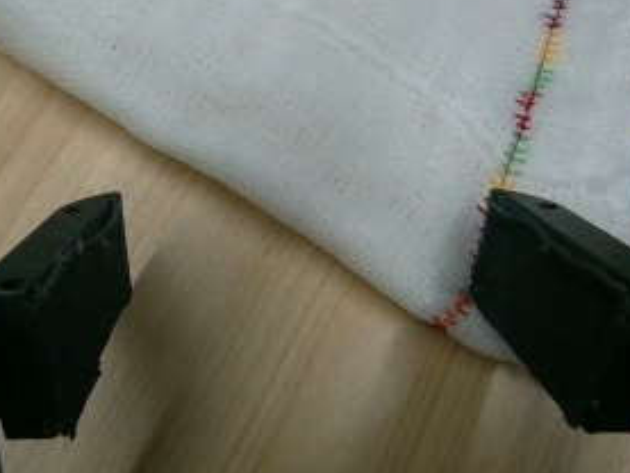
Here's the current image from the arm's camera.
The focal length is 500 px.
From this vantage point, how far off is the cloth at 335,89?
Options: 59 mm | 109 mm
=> 109 mm
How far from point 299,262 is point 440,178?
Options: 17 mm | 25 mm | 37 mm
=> 37 mm
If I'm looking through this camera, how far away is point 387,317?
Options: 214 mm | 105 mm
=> 105 mm
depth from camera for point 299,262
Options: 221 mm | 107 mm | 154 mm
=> 107 mm
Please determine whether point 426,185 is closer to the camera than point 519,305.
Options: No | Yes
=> No
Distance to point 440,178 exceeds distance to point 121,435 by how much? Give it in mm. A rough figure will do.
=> 22 mm
